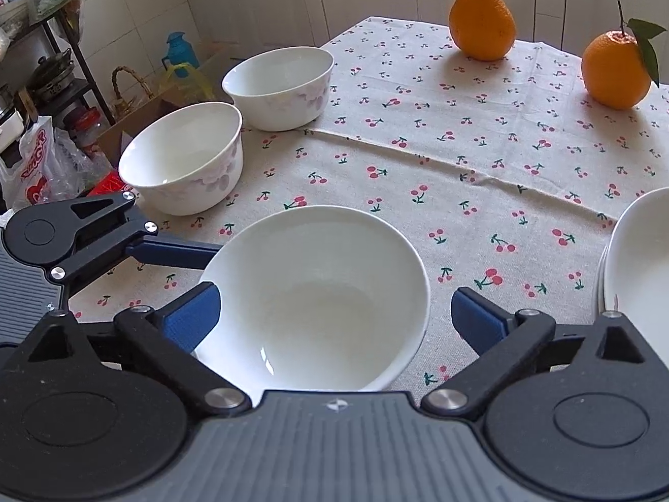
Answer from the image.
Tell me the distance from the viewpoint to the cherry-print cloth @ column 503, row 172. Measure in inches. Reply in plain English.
It's 10.9 inches away.
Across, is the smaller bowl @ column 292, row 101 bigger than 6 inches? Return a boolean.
False
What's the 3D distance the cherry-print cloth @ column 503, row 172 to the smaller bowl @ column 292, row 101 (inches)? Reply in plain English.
Best guess: 7.3 inches.
